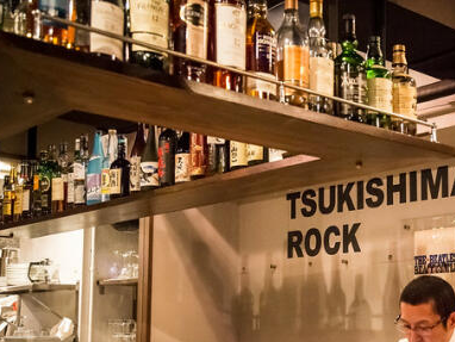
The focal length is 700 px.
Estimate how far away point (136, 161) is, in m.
3.15
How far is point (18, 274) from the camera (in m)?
4.94
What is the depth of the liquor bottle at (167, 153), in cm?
307.4
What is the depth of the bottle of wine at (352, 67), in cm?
228.2
